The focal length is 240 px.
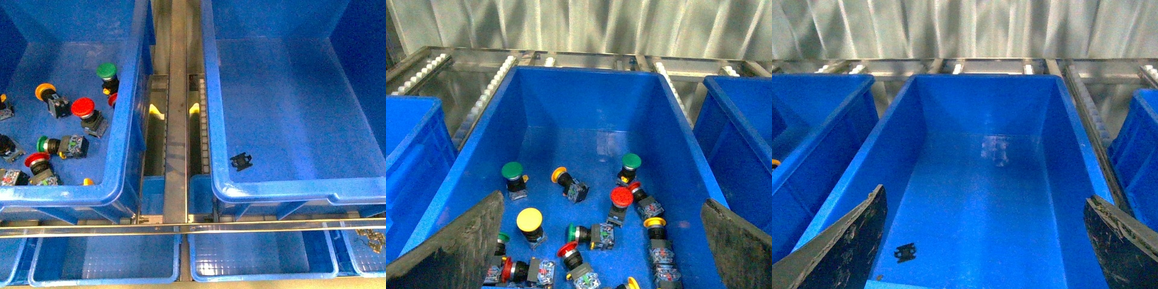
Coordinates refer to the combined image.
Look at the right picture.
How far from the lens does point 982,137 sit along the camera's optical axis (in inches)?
27.24

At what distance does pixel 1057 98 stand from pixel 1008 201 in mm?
258

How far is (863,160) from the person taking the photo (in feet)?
1.242

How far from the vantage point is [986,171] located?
1.911 feet

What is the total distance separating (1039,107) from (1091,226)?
571 millimetres

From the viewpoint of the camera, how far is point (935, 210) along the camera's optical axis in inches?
19.41

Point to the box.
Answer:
[953, 102]

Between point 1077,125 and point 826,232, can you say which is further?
point 1077,125

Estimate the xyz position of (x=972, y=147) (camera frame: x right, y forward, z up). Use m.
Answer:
(0.022, 0.657, 0.000)

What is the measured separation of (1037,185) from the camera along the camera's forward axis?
542 mm

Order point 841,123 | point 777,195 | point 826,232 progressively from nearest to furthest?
point 826,232, point 777,195, point 841,123

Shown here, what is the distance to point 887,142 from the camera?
18.16 inches

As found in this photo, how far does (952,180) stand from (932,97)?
233mm

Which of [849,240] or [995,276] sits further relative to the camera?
[995,276]

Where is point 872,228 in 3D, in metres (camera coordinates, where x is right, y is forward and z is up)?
(-0.034, 0.087, -0.029)

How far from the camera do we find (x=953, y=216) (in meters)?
0.481

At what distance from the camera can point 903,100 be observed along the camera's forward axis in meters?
0.552

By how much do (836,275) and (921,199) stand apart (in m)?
0.457
